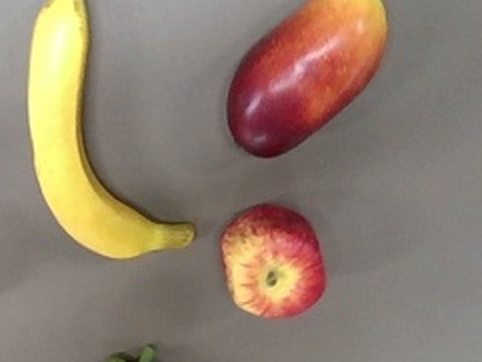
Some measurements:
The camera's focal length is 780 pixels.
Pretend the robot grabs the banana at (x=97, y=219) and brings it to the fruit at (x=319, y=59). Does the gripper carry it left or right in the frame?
right

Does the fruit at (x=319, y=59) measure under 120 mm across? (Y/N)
Y

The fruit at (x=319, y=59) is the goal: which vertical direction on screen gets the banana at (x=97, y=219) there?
up

